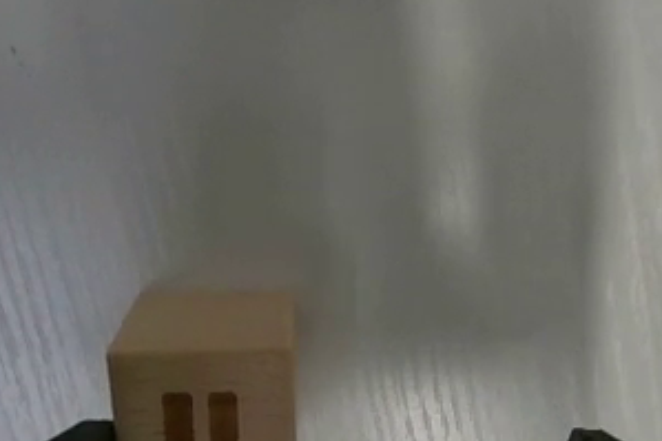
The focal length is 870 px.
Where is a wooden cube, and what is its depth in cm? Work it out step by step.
Pixel: (198, 360)
Opposite edges: (114, 400), (293, 400)
Size in pixels = 293 - 114 = 179 px
True size ≈ 2.9 cm
Depth = focal length * true size / size in pixels = 870 * 2.9 / 179 = 14.1 cm
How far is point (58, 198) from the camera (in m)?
0.157
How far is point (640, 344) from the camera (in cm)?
17.3
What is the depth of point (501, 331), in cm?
17.0
